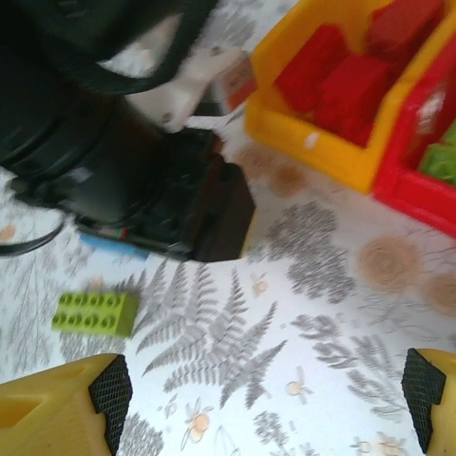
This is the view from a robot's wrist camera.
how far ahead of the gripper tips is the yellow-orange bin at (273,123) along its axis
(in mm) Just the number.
228

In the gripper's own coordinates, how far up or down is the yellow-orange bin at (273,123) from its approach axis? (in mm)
22 up

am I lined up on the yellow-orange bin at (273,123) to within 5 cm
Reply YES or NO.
YES

